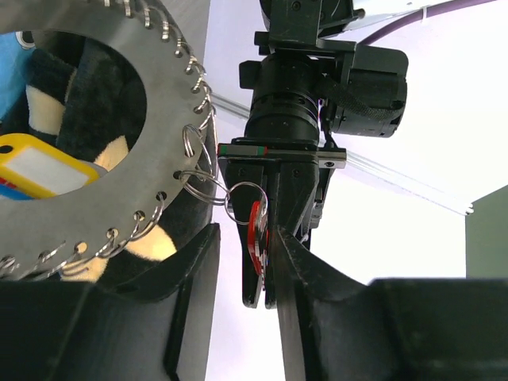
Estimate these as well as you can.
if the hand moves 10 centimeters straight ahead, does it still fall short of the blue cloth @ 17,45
Yep.

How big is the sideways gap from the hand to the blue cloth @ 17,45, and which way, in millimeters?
Left by 196 millimeters.

